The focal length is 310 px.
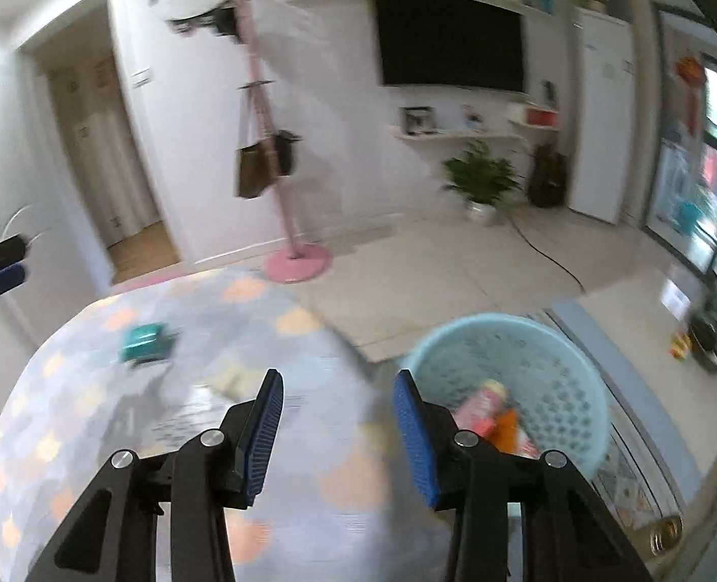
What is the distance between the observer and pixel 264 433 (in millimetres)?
90

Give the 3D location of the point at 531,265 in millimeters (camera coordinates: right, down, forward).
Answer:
(966, -151, 1549)

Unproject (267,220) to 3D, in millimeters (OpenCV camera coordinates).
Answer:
(-524, -412, 1733)

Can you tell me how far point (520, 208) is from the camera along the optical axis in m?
2.093

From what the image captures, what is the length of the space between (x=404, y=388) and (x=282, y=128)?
1692 millimetres

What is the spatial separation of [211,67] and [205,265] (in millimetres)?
1194

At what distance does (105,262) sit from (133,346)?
7.898 ft

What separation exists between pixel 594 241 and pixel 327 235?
1.881m

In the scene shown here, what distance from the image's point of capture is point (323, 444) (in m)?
0.202

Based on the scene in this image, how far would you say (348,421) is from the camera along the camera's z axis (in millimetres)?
213

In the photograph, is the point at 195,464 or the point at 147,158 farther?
the point at 147,158

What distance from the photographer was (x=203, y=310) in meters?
0.329

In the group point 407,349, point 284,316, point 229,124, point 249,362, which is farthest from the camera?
point 229,124

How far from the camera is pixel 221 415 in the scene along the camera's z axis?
0.224 metres

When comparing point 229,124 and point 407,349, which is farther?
point 229,124

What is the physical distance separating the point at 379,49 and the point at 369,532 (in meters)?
1.814

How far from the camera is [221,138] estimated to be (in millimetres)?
1378

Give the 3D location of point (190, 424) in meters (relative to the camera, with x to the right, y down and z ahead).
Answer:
(-0.142, 0.112, 0.219)

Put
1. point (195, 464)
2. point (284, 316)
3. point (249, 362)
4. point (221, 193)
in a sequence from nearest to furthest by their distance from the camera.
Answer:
point (195, 464) < point (249, 362) < point (284, 316) < point (221, 193)

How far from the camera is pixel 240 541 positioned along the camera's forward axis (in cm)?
14.5

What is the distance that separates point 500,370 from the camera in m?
0.428

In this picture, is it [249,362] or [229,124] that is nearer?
[249,362]

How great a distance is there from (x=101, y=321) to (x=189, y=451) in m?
0.421
